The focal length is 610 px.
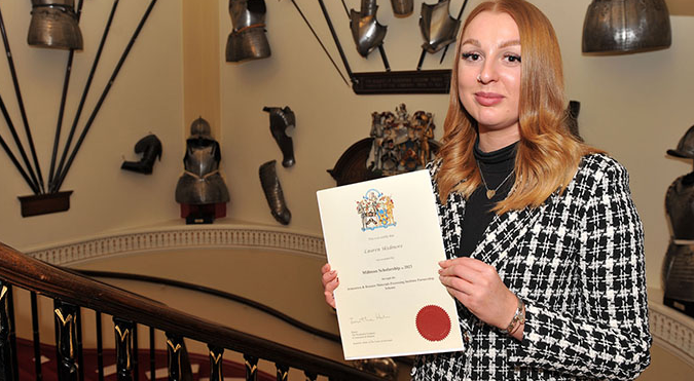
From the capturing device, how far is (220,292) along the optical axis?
536cm

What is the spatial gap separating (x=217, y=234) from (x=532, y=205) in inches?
183

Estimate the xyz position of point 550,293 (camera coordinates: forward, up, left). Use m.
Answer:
(1.17, -0.20, -0.40)

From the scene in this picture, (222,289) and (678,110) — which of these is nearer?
(678,110)

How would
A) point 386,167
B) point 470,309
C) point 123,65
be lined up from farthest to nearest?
1. point 123,65
2. point 386,167
3. point 470,309

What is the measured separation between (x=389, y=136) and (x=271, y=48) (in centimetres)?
162

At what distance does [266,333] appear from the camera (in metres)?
5.31

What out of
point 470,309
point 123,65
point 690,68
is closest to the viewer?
point 470,309

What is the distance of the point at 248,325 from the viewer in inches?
212

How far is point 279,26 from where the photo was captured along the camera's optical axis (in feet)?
17.1

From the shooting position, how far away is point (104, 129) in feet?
16.9

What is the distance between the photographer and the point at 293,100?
5.20m

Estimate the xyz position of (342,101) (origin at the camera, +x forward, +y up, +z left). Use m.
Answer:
(4.84, 0.72, 0.03)

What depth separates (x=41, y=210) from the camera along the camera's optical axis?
475 cm

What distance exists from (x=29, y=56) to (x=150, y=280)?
2016 mm

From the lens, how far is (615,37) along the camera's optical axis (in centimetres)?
288

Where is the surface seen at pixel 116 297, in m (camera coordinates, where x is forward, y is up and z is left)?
(1.64, -0.29, 0.62)

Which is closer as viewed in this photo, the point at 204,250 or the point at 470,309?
the point at 470,309

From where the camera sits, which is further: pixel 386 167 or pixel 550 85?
pixel 386 167

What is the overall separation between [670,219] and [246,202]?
3.75 m

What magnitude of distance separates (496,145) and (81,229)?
452cm

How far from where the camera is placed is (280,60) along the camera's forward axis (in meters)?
5.26

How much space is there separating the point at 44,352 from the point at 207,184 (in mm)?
1898
